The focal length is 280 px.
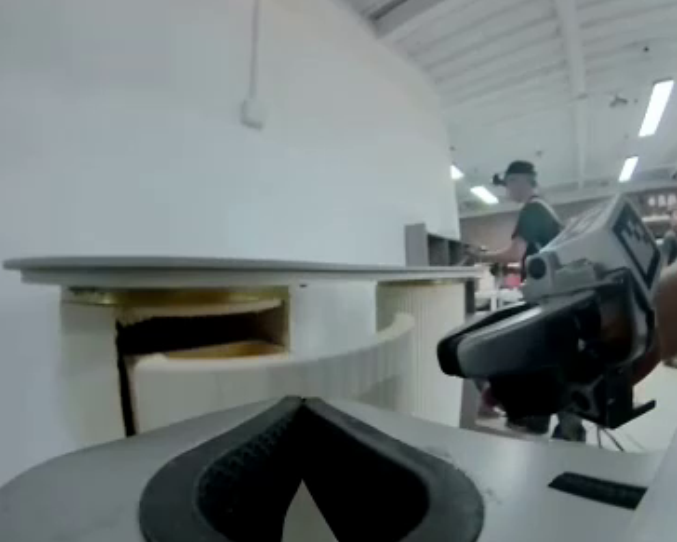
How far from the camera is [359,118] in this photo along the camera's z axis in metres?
1.482

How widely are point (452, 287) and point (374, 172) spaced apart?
3.020ft

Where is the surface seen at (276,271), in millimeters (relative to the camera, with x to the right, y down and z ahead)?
(-69, 0, 308)

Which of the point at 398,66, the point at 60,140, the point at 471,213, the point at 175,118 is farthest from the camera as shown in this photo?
the point at 471,213

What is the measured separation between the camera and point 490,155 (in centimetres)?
418.3

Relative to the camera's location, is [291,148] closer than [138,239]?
No

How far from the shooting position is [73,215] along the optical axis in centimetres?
54.6

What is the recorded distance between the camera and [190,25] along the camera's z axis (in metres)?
0.766

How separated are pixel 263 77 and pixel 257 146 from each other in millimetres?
342

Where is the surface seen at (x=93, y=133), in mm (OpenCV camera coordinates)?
(-689, -402, 571)

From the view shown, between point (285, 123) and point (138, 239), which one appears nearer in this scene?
point (138, 239)

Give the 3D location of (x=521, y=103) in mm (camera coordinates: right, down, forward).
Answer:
(2188, -1896, 2756)

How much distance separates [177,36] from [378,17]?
5.669ft

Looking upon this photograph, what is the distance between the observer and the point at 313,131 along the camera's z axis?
1.211 m

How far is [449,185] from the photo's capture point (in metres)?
2.430

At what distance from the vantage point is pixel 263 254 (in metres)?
0.998

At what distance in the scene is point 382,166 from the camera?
161.5 cm

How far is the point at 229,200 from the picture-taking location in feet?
2.953

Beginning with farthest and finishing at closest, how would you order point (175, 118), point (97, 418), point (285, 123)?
point (285, 123) → point (175, 118) → point (97, 418)

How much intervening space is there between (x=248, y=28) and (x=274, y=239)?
37.83 inches

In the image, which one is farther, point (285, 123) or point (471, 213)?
point (471, 213)

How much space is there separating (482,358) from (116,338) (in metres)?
0.368

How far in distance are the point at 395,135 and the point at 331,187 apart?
0.816 metres
